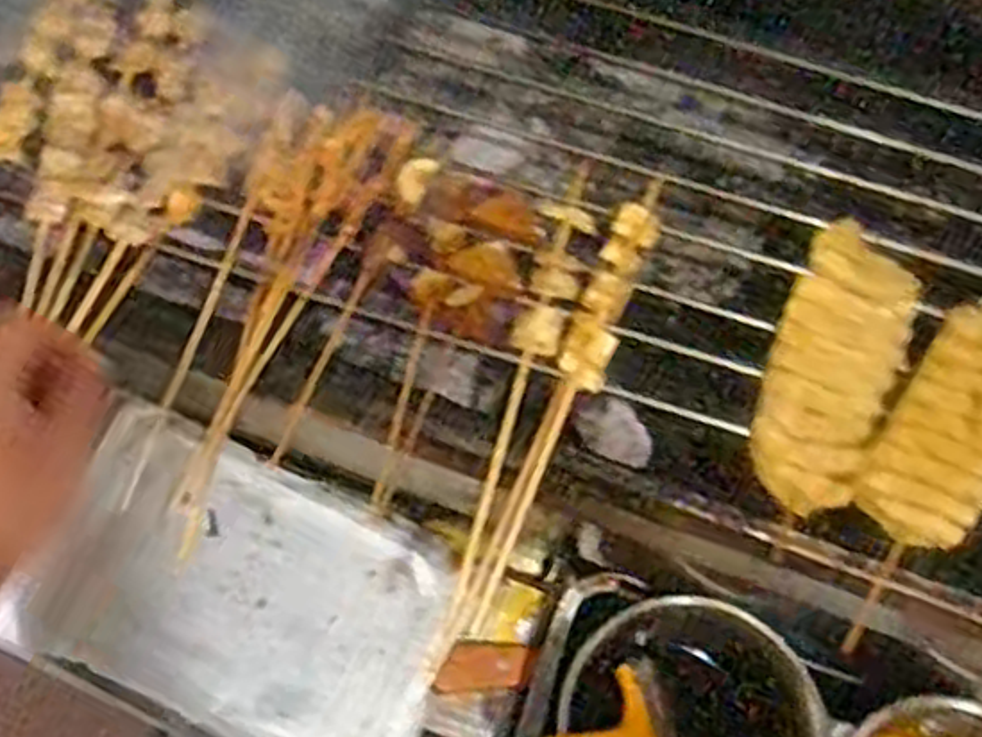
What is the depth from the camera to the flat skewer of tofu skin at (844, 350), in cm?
63.0
